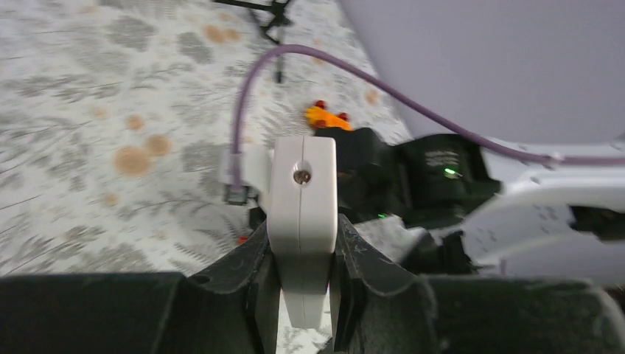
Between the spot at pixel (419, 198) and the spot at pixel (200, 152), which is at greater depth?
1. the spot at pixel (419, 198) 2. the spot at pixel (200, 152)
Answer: 2.
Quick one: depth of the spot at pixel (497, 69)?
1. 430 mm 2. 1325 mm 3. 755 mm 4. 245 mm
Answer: 3.
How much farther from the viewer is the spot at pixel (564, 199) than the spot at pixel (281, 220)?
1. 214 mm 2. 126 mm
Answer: 1.
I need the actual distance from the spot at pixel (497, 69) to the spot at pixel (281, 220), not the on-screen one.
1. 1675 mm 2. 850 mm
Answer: 2.
